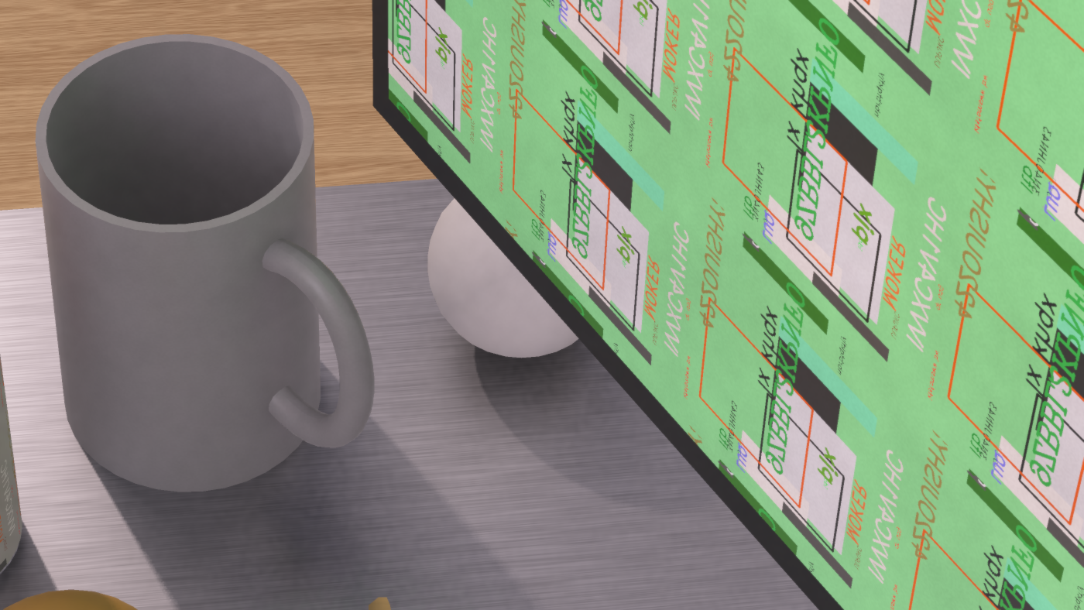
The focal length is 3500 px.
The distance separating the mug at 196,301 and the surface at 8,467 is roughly 7 cm.
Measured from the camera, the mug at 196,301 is 99 cm away.
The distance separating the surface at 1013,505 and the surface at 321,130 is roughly 139 cm.
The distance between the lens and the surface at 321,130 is 213 cm.
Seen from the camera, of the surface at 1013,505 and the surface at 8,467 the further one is the surface at 8,467.
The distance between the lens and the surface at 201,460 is 104 cm.
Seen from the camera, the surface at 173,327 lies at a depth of 100 cm.
